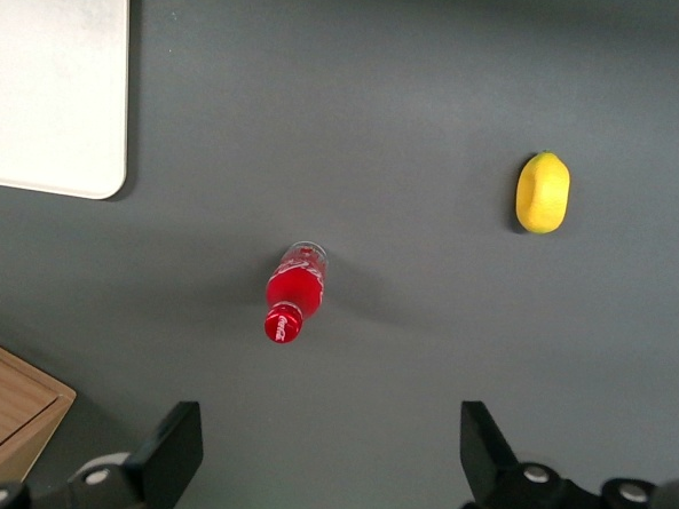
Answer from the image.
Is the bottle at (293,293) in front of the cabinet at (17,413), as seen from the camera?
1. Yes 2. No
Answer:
1.
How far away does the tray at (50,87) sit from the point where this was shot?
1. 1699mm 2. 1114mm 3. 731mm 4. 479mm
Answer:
4.
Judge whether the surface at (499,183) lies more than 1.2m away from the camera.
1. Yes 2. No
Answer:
2.
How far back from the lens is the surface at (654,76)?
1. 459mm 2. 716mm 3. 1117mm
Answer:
1.
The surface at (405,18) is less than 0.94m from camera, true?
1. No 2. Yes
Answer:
2.
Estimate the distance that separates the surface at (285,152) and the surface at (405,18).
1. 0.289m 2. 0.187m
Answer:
2.
